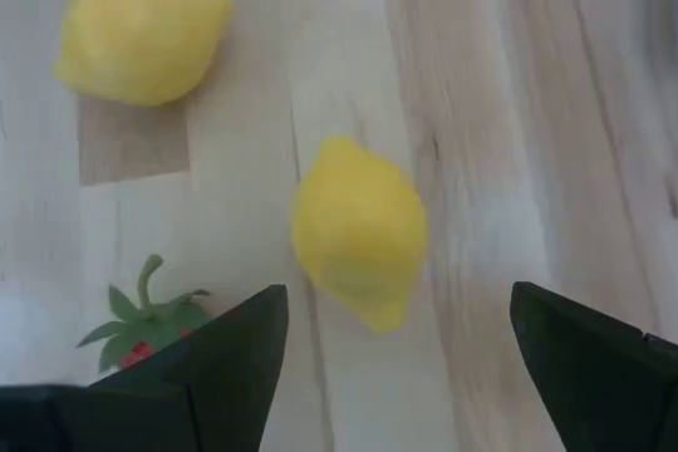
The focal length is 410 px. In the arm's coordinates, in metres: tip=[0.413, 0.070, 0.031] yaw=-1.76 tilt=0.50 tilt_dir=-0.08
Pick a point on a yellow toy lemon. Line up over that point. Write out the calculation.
Yellow toy lemon: pixel (358, 236)
Spot straight below the gripper: (399, 296)
Offset right in the image: about -0.012 m
Offset up in the image: about 0.018 m
Image right, in the arm's axes = (cos(yaw), sin(yaw)) = (cos(-1.76), sin(-1.76)) = (-0.188, -0.982)
Image up, in the arm's axes = (-sin(yaw), cos(yaw)) = (0.982, -0.188)
Move = offset right * image right + offset up * image up = -0.012 * (-0.188, -0.982) + 0.018 * (0.982, -0.188) = (0.020, 0.008) m
Target = tip + move = (0.413, 0.070) + (0.020, 0.008) = (0.433, 0.078) m
Length of the move = sqrt(0.020^2 + 0.008^2) = 0.022 m
Lined up to begin with (within 0.02 m)? 0.022 >= 0.02, so no
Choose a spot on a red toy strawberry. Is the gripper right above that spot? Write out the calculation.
Red toy strawberry: pixel (152, 325)
Spot straight below the gripper: (399, 296)
Offset right in the image: about -0.091 m
Offset up in the image: about -0.011 m
Image right, in the arm's axes = (cos(yaw), sin(yaw)) = (cos(-1.76), sin(-1.76)) = (-0.188, -0.982)
Image up, in the arm's axes = (-sin(yaw), cos(yaw)) = (0.982, -0.188)
Move = offset right * image right + offset up * image up = -0.091 * (-0.188, -0.982) + (-0.011) * (0.982, -0.188) = (0.006, 0.091) m
Target = tip + move = (0.413, 0.070) + (0.006, 0.091) = (0.419, 0.161) m
Length of the move = sqrt(0.006^2 + 0.091^2) = 0.091 m
Lined up (within 0.02 m)? 0.091 >= 0.02, so no
